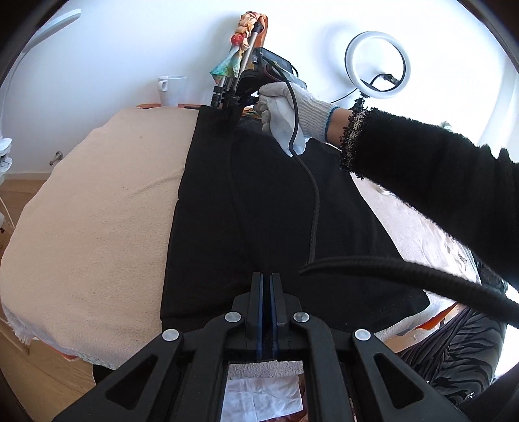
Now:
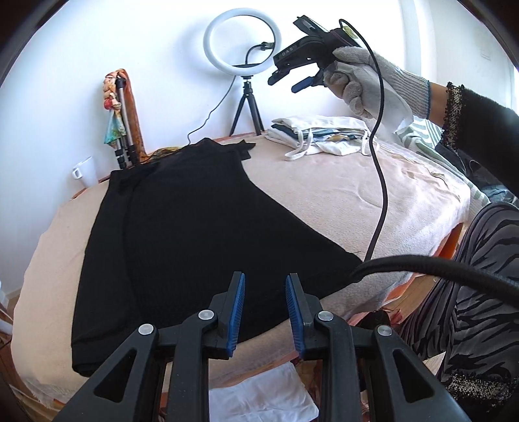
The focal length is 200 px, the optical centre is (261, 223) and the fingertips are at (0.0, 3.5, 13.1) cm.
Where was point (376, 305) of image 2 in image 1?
[404, 333]
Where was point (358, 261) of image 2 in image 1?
[427, 303]
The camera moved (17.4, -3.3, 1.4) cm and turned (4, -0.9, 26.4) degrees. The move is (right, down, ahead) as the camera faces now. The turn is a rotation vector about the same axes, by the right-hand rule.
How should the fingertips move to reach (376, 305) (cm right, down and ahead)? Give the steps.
Match in image 1: (404, 333)
Lens distortion: too large to triangulate
Depth by eye: about 18.8 cm
Right of the camera: about 13.2 cm
Down from the camera: about 9.5 cm
From the fingertips = (right, down, depth) - fingertips = (13.2, 9.5, 18.8) - (0.0, 3.5, 13.1) = (13.2, 6.0, 5.7) cm
Between the fingers? no
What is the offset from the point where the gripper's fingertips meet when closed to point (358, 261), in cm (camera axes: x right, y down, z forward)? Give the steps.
Match in image 1: (427, 303)
Lens distortion: too large to triangulate
Depth by eye: about 17.5 cm
Right of the camera: about 9.4 cm
Down from the camera: about 3.7 cm
From the fingertips = (right, down, depth) - fingertips = (9.4, 3.7, 17.5) - (0.0, 3.5, 13.1) = (9.4, 0.2, 4.4) cm
Between the fingers? no
